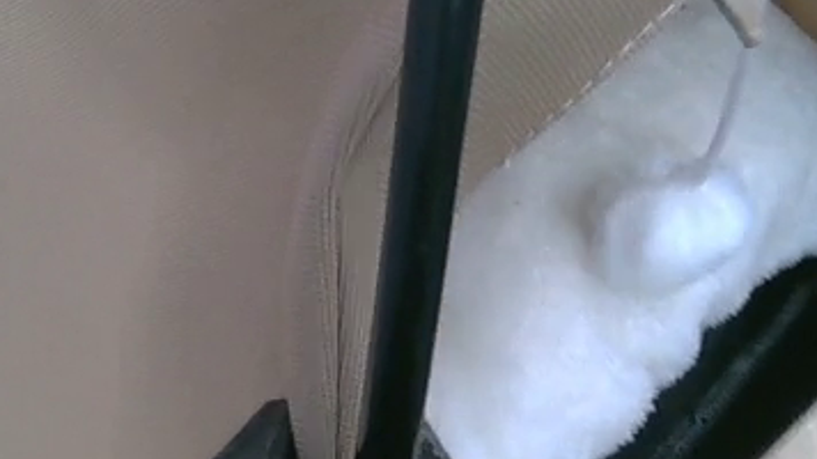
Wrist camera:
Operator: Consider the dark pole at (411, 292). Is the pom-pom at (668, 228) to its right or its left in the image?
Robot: Right
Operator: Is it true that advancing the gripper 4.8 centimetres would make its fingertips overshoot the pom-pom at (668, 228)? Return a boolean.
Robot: False
